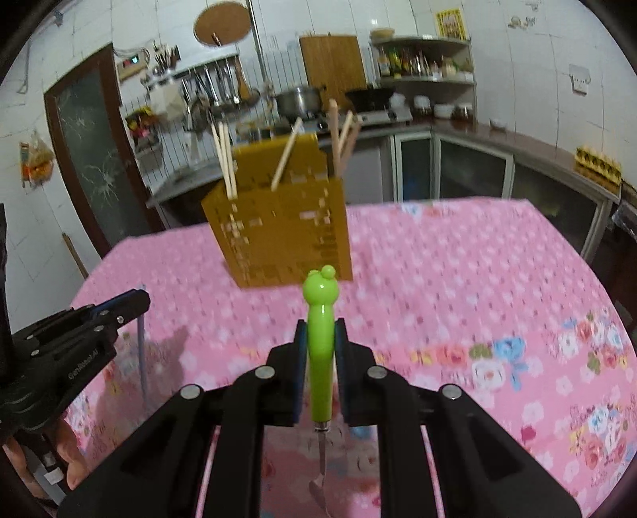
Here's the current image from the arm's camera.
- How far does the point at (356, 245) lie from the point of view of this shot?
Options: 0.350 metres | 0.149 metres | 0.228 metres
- 0.350 metres
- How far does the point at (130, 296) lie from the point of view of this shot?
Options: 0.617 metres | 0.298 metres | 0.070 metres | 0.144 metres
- 0.144 metres
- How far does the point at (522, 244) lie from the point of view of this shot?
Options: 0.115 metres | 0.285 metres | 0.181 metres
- 0.285 metres
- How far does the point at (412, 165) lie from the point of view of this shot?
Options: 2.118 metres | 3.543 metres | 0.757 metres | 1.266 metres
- 1.266 metres
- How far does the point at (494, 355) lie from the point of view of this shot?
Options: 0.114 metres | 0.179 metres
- 0.179 metres
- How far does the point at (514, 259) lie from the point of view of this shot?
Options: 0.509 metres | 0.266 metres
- 0.266 metres
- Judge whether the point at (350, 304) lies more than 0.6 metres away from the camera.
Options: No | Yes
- No
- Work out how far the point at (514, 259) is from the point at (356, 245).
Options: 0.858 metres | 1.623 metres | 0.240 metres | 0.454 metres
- 0.240 metres
